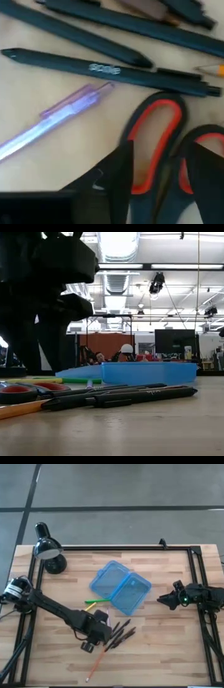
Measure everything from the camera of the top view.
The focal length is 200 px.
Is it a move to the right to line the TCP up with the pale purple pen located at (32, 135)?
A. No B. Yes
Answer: A
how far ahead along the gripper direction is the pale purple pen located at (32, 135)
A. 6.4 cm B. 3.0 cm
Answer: B
